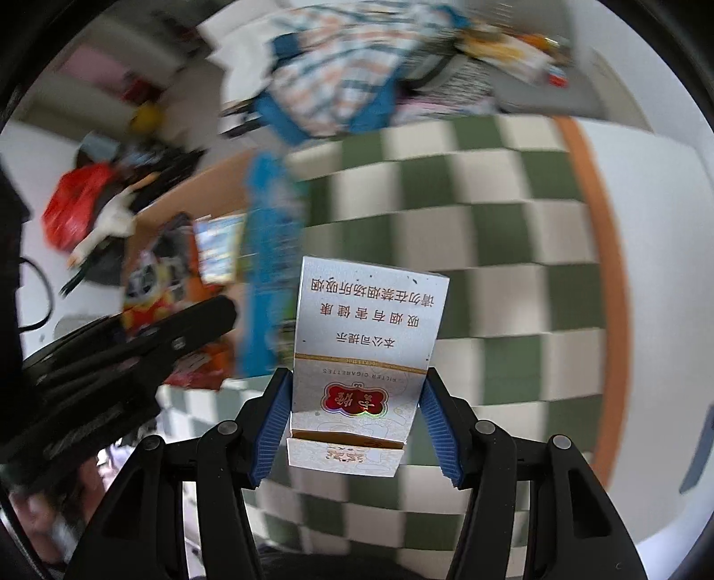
- Estimate the white cigarette pack at <366, 353>'s real width, not how big it looks in the image.
- Approximately 5.6 centimeters.
